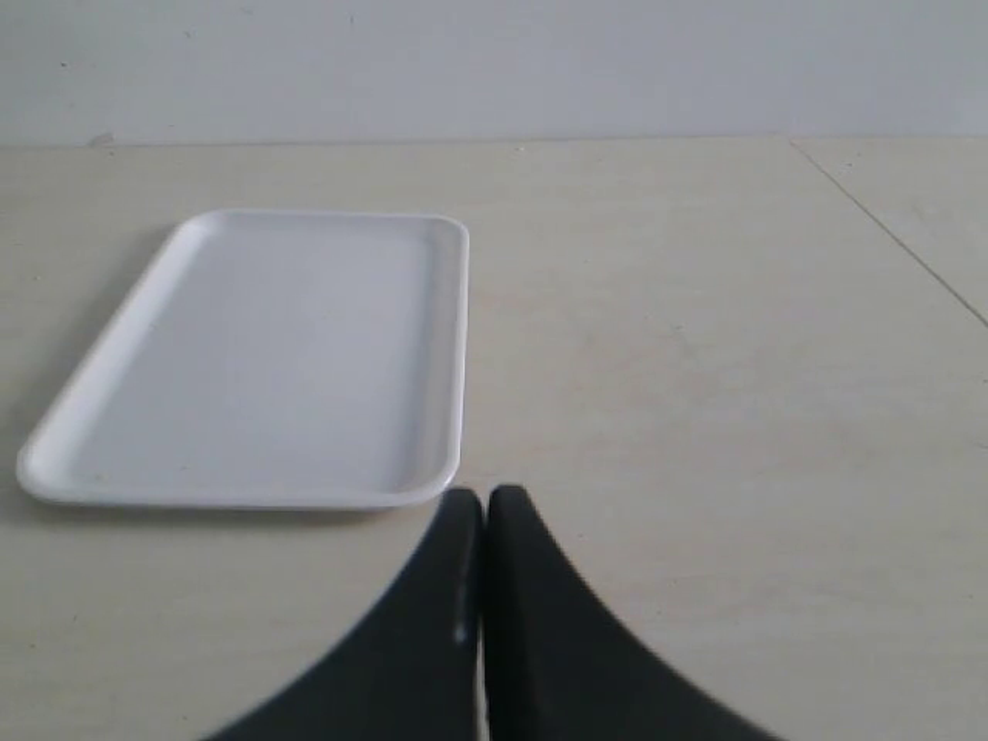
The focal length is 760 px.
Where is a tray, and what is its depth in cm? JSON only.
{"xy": [275, 369], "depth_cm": 40.8}
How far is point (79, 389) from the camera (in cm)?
38.0
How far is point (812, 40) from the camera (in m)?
0.64
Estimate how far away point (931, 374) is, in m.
0.42
